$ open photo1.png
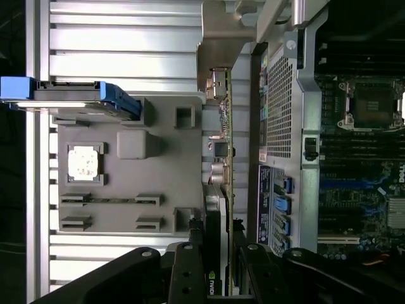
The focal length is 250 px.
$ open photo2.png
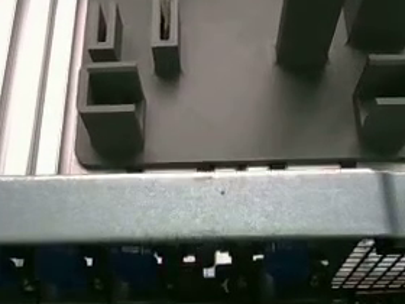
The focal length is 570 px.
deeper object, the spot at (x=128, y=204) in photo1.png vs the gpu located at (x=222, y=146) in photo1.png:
the spot at (x=128, y=204) in photo1.png
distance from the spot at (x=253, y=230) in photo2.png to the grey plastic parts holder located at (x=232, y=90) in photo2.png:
224 millimetres
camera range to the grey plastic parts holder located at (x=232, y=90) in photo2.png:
341 millimetres
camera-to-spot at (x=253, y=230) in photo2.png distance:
124 millimetres
